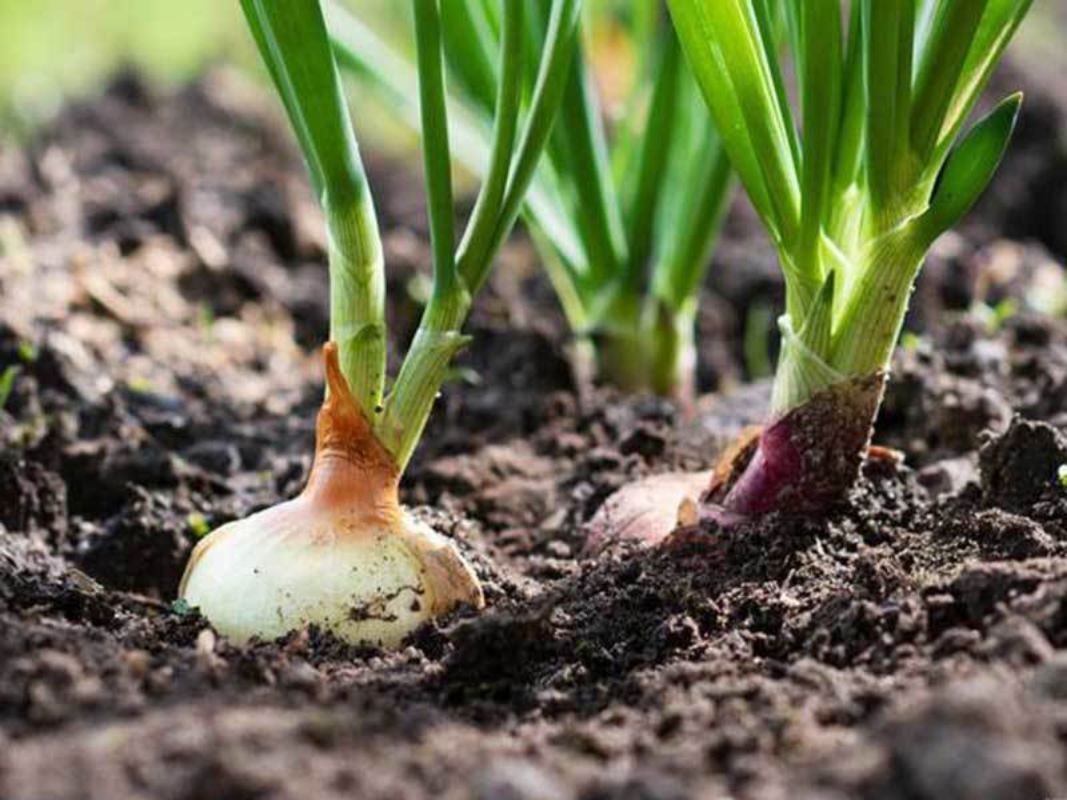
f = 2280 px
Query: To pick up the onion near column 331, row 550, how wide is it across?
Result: 5.6 cm
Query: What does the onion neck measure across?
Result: 1.5 cm
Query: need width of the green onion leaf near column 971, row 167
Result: 0.9 cm
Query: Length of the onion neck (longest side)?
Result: 3.6 cm
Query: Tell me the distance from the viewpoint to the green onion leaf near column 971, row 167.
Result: 41.8 cm
